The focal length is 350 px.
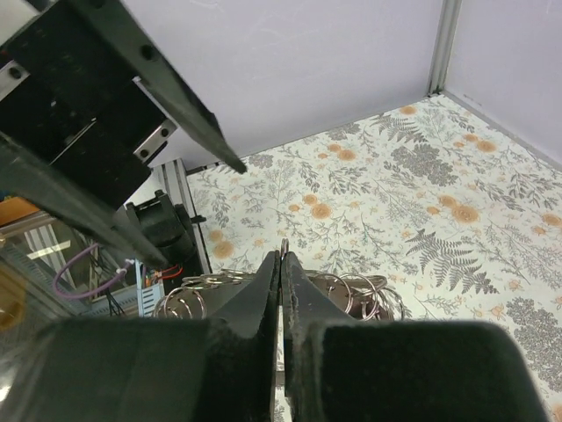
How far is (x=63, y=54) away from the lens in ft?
0.592

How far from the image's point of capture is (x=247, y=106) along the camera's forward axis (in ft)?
2.694

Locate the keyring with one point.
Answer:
(283,244)

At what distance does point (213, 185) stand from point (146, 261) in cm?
60.6

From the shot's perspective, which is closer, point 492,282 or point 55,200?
point 55,200

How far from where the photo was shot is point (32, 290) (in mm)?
632

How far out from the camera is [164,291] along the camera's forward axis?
1.931 ft

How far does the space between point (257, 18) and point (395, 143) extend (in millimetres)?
403

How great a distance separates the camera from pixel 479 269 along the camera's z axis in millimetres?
550

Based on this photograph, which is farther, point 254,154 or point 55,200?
point 254,154

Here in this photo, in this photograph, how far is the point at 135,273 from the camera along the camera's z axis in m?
0.632

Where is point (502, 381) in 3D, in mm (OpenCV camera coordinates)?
(20, 15, 30)

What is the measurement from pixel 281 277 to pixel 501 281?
0.543 metres

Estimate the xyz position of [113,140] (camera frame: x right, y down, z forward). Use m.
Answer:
(-0.107, -0.047, 0.213)

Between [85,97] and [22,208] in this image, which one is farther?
[22,208]

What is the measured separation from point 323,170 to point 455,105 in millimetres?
409

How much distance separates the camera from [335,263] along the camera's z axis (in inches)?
23.32

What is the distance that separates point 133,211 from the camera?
20.37 inches
